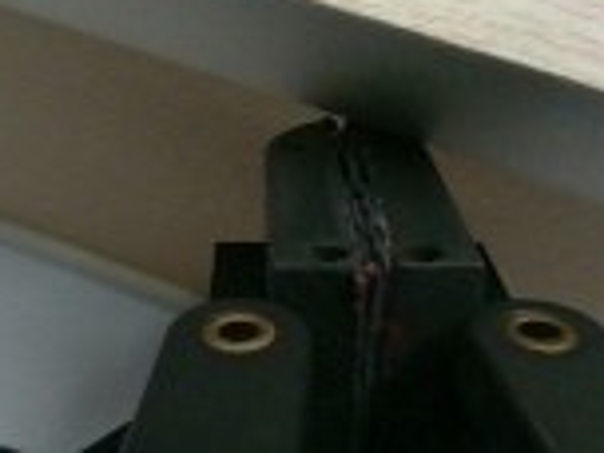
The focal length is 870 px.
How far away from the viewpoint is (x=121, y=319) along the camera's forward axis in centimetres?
26.8

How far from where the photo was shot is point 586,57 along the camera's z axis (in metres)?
0.080

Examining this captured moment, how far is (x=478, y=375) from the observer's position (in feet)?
0.231

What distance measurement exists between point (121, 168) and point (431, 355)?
12.7 cm

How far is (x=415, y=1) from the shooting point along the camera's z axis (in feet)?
0.263

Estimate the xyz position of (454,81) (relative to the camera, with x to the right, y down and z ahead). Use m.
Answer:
(0.015, -0.014, 0.084)

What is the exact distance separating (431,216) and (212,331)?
2.5cm

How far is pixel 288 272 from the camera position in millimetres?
78

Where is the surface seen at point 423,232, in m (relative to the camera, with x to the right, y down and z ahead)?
(0.011, 0.000, 0.081)

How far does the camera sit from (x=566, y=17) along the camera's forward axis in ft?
0.266

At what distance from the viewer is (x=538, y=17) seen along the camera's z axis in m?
0.081

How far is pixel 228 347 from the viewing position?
0.069 m

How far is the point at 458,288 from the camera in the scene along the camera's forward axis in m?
0.077

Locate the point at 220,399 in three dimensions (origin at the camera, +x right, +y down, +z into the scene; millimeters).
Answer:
(-6, 13, 64)
